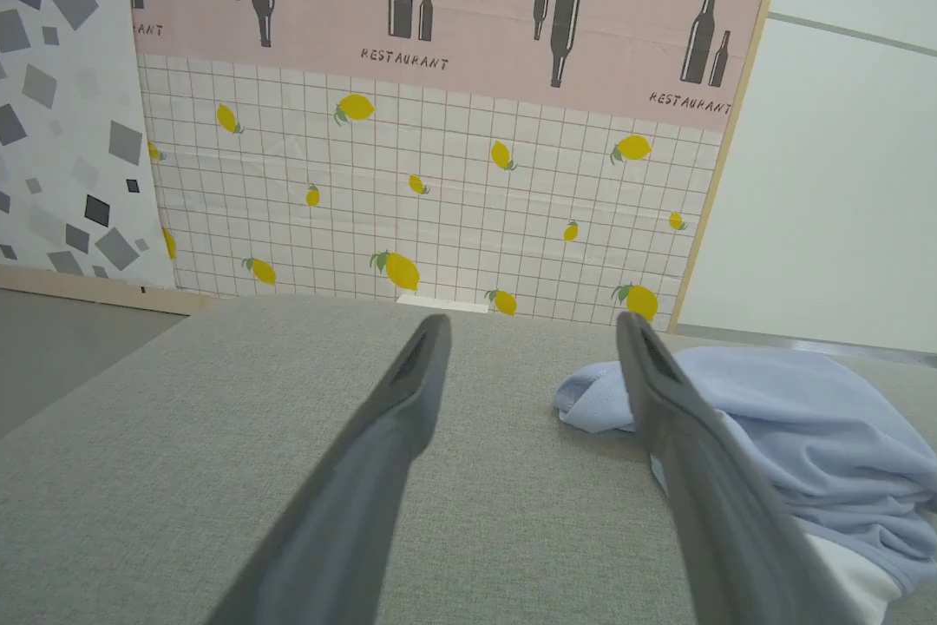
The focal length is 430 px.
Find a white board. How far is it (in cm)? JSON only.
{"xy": [894, 209], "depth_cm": 113.3}
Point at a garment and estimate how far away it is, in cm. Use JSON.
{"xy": [835, 448], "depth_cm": 25.5}
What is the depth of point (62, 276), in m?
1.08
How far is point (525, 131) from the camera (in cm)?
91.3
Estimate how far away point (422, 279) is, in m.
1.05
